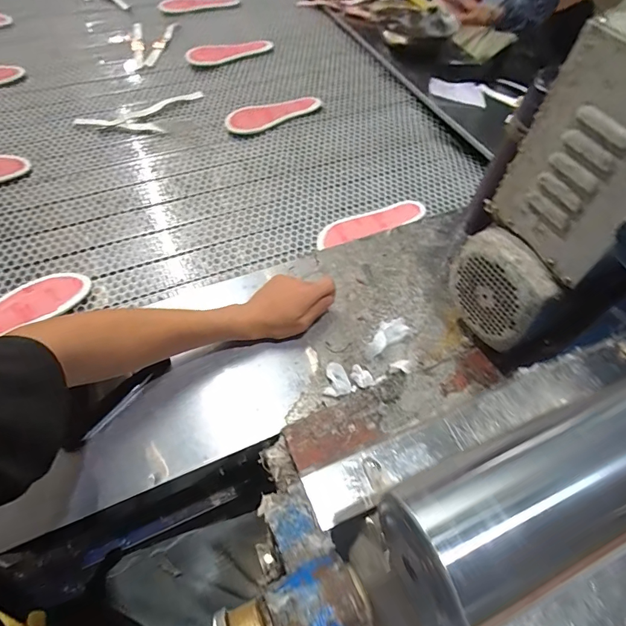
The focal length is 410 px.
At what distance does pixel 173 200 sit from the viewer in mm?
784

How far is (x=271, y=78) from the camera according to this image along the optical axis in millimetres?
1012

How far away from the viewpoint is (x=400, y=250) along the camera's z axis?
0.687 meters

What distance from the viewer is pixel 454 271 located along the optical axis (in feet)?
1.821

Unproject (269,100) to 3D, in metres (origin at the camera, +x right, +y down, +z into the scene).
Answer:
(-0.102, -0.505, 0.981)

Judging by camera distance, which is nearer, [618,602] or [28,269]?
[618,602]

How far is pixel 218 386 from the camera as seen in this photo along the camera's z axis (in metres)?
0.540

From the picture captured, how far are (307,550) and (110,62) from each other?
1.183m

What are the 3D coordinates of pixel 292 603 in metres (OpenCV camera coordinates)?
(-0.009, 0.126, 0.179)

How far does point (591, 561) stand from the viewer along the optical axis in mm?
150

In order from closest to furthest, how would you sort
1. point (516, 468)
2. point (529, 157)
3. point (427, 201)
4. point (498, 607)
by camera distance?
1. point (498, 607)
2. point (516, 468)
3. point (529, 157)
4. point (427, 201)

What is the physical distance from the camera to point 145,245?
714 millimetres

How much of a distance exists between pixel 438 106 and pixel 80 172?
796 mm

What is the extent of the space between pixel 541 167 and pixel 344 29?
999mm

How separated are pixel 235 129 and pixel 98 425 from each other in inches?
25.99

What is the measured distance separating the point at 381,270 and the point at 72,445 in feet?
1.595

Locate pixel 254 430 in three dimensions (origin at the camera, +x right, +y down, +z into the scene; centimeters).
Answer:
(-7.1, 14.4, 50.6)

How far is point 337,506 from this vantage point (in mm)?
220

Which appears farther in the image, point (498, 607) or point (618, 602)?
point (618, 602)

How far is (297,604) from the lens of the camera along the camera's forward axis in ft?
0.586

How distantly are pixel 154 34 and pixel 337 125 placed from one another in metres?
0.640

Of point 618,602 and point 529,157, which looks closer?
point 618,602

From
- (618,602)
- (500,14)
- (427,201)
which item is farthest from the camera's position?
(500,14)
